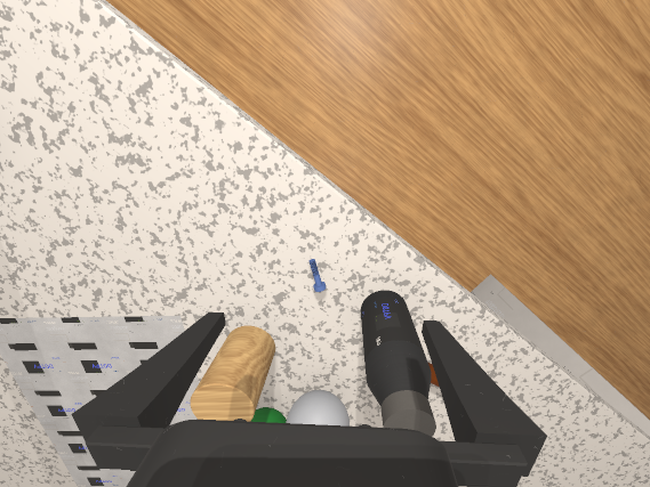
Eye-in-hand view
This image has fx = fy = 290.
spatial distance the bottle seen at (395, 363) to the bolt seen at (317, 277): 10.4 centimeters
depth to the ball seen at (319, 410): 26.7 centimeters
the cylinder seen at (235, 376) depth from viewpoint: 22.7 centimeters
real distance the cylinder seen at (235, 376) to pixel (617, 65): 112.3 centimeters
